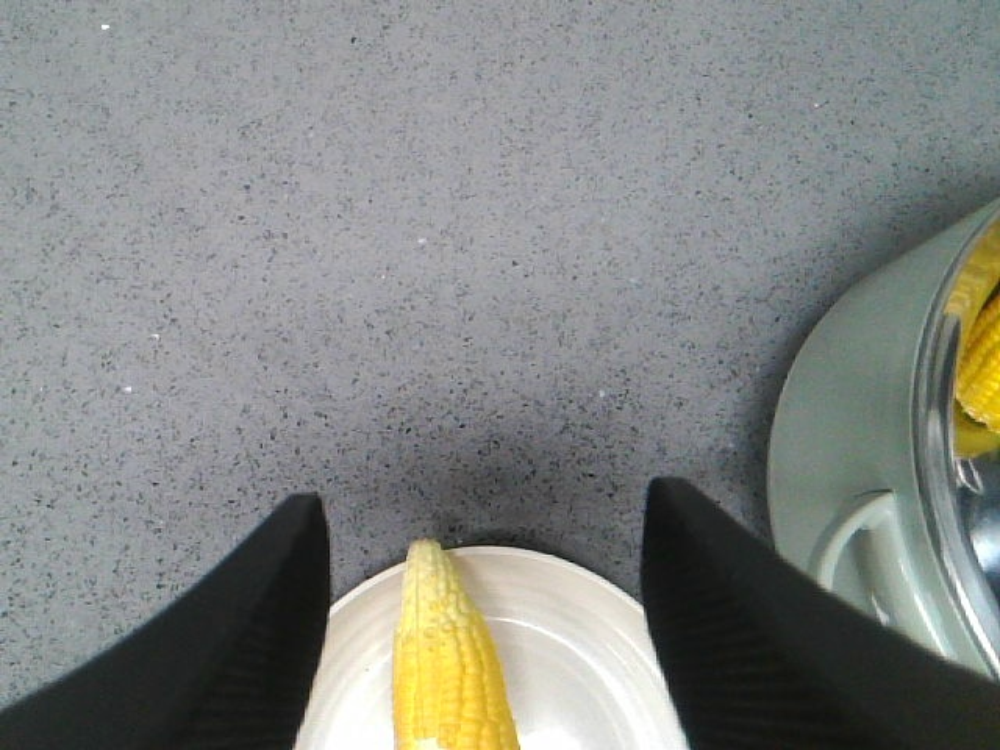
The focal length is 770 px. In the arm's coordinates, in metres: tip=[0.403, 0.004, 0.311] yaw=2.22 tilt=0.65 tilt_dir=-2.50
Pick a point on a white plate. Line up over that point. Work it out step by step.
White plate: pixel (582, 671)
Where the gripper would land: (463, 548)
Offset right in the picture ≈ 0.052 m
Offset up in the picture ≈ -0.049 m
Picture right, in the arm's axes = (cos(yaw), sin(yaw)) = (cos(2.22), sin(2.22)) = (-0.605, 0.797)
Picture up, in the arm's axes = (-sin(yaw), cos(yaw)) = (-0.797, -0.605)
Move = offset right × picture right + offset up × picture up = 0.052 × (-0.605, 0.797) + (-0.049) × (-0.797, -0.605) = (0.008, 0.071) m
New position = tip + move = (0.403, 0.004) + (0.008, 0.071) = (0.411, 0.075) m
Length of the move = √(0.008² + 0.071²) = 0.071 m
Lined up before the move (within 0.02 m)? 0.071 ≥ 0.02, so no
